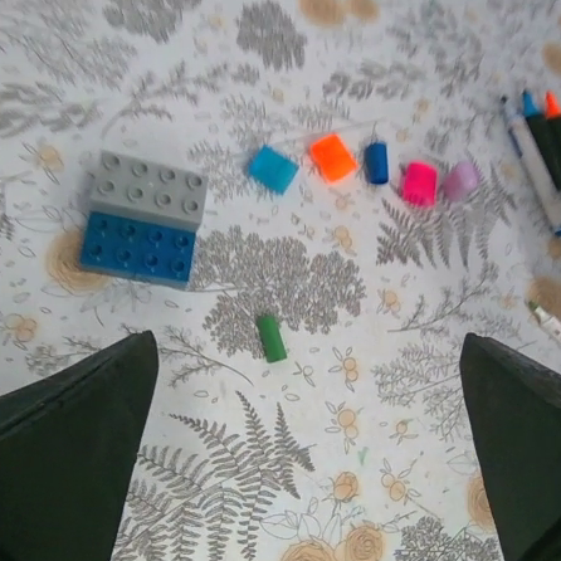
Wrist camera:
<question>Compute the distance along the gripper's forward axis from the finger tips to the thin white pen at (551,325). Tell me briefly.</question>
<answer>The thin white pen at (551,325) is 178 mm ahead.</answer>
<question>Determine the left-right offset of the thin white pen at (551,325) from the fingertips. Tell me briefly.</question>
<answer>198 mm right, more or less.</answer>
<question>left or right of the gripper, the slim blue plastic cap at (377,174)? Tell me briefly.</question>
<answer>Right!</answer>
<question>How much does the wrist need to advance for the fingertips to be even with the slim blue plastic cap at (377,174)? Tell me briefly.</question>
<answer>Still 247 mm.</answer>
